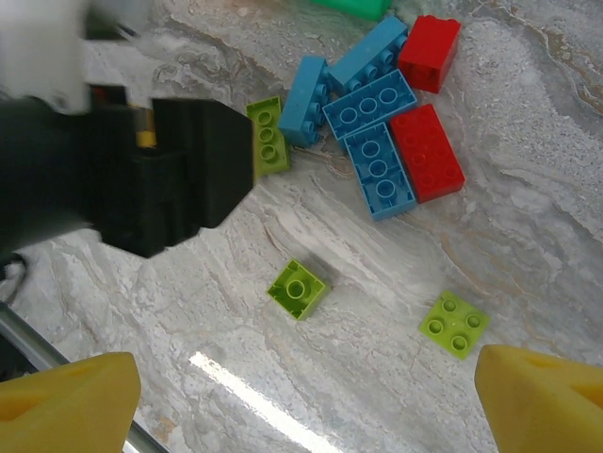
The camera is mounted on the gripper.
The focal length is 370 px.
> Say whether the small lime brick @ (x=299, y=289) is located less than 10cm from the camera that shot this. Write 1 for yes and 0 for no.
0
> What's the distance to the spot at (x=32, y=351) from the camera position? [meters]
About 0.339m.
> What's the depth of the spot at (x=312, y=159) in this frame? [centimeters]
About 30.1cm.
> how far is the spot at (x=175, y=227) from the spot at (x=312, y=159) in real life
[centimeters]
About 16.3cm.
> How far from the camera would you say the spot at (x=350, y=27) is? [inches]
About 12.6in.
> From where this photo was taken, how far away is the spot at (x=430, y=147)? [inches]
About 10.1in.
